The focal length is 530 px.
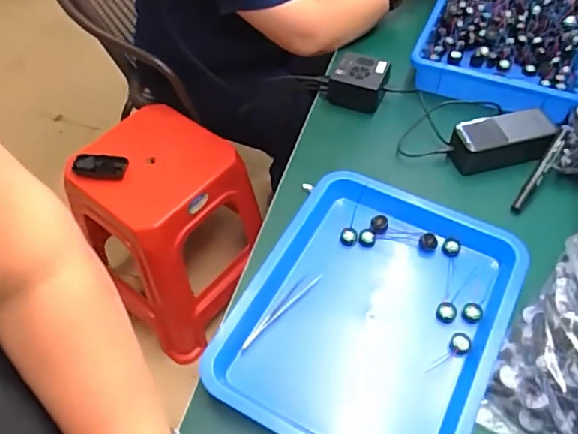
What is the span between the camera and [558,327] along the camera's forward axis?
0.51 meters

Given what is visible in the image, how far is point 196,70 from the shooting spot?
108.3 cm

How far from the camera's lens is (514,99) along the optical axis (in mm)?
785

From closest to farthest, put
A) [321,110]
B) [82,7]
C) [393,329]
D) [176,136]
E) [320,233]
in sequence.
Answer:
[393,329] < [320,233] < [321,110] < [176,136] < [82,7]

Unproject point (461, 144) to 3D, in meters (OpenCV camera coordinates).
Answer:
(0.230, -0.096, 0.713)

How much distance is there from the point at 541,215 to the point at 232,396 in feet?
1.48

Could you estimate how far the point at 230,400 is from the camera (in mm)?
526

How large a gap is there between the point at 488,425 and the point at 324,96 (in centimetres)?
51.9

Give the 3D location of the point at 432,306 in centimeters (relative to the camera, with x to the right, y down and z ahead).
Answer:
(16.0, 10.0, 59.7)

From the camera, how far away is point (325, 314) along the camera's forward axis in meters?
0.61

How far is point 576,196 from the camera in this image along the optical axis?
693 mm

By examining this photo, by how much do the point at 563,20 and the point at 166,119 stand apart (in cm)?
80.9

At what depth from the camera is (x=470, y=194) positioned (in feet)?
2.35

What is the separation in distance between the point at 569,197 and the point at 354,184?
0.28 meters

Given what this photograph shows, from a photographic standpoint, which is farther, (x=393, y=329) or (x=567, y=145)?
(x=567, y=145)

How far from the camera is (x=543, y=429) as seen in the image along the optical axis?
1.676 ft

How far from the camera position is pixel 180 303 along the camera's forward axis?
3.990 feet

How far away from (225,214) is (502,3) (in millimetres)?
1013

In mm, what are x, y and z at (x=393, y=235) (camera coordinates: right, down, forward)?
(128, 23, 656)

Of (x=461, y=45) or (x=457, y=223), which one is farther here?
(x=461, y=45)

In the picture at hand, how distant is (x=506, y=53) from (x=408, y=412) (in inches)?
23.79

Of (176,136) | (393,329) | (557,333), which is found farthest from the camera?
(176,136)

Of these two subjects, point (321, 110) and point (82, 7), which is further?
point (82, 7)
